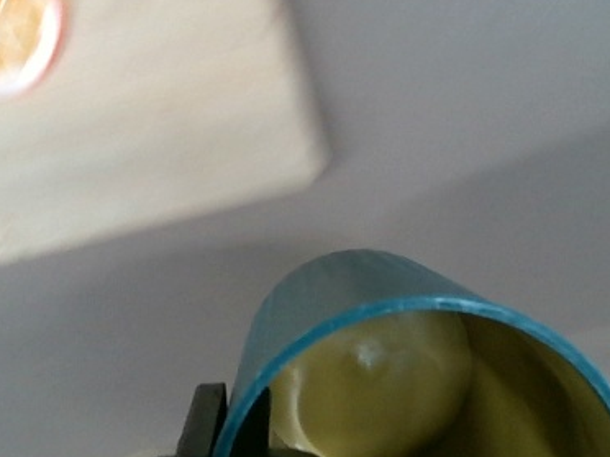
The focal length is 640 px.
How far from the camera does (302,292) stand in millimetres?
173

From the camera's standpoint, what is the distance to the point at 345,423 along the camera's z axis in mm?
208

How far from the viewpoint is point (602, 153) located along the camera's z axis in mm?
263

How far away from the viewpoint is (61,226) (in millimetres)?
267

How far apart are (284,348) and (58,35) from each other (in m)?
0.179

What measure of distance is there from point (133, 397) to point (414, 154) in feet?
0.566

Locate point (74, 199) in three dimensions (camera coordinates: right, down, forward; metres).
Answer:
(-0.097, -0.012, 0.262)

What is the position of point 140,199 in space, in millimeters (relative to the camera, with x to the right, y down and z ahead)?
(-69, -12, 261)

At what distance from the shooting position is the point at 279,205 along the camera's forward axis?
0.901 feet

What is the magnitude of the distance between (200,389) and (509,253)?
0.166 m

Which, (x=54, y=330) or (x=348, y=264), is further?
(x=54, y=330)

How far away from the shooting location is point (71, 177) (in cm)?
25.9

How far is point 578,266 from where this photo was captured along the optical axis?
276mm

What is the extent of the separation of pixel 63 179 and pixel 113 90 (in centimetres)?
4.4

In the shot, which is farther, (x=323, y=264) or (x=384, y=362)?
(x=323, y=264)

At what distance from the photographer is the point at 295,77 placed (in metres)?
0.248

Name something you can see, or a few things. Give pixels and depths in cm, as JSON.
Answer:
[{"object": "cup", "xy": [433, 400], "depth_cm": 20.9}]

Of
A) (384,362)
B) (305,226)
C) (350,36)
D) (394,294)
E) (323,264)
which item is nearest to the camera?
(394,294)
